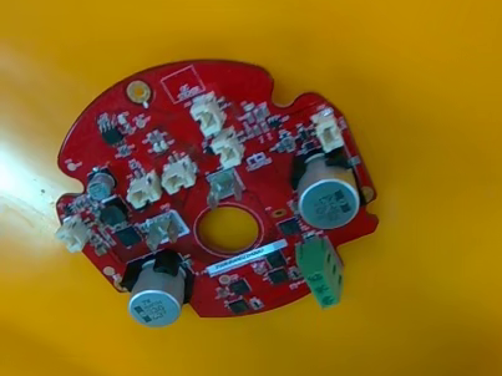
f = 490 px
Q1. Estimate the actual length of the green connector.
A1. 2.1 cm

